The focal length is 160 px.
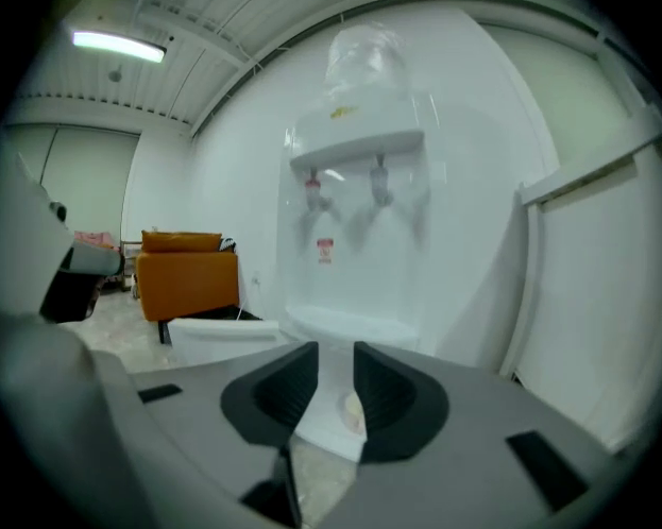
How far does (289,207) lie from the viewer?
1.008ft

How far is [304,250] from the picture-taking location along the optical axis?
316mm

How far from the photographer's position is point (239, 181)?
1.107 m

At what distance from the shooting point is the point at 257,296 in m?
1.033

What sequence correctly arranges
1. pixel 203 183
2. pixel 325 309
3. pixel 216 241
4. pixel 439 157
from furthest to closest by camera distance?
pixel 203 183 → pixel 216 241 → pixel 325 309 → pixel 439 157

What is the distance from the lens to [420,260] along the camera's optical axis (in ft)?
0.696

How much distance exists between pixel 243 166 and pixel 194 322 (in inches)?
49.68

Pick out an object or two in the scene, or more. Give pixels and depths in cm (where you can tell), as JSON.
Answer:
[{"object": "orange sofa", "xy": [185, 274], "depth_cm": 82.2}, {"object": "cup", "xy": [353, 408]}]

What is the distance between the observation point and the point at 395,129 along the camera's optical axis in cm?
18.7

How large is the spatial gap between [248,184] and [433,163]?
48.60 inches

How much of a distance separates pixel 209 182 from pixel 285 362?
2173 millimetres

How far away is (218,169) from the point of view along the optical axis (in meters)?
1.348

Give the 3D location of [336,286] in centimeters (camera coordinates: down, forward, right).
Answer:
(4.0, 28.8, 1.0)

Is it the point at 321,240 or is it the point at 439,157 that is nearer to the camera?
the point at 439,157

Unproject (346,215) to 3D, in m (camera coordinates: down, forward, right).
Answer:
(-0.086, 0.272, 0.028)

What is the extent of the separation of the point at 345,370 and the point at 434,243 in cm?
31.6

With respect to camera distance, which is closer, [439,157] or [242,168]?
[439,157]

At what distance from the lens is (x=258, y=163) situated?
0.976 metres
